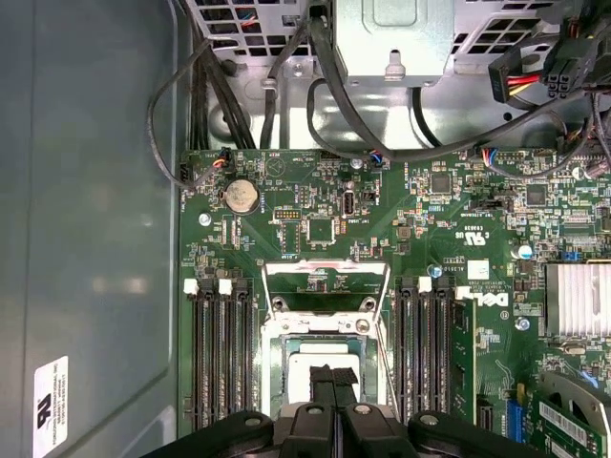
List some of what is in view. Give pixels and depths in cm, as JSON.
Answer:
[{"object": "thin silvery windowed cpu cover", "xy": [325, 266], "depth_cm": 22.9}]

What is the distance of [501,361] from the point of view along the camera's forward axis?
228 millimetres

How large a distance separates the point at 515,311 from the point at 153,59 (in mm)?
256

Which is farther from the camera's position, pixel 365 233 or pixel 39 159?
pixel 365 233

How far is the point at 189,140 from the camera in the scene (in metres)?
0.251

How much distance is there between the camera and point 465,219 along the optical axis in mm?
231

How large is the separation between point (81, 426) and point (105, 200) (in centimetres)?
9.0

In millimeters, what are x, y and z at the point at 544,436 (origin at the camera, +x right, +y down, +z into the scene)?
(124, 105, 194)

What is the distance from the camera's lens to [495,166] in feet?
0.705

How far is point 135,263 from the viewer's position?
0.186 m

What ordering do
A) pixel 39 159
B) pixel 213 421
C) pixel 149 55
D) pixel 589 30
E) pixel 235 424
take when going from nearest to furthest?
1. pixel 235 424
2. pixel 39 159
3. pixel 589 30
4. pixel 149 55
5. pixel 213 421

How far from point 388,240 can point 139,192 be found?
14.4 centimetres

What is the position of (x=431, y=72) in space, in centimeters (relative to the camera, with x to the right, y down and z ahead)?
(5.2, -6.6, 15.3)

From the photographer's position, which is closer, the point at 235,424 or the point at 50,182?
the point at 235,424

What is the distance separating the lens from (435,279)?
8.58 inches

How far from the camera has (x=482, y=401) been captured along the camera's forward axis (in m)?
0.225

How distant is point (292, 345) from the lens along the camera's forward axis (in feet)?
0.742

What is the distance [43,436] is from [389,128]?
0.763ft
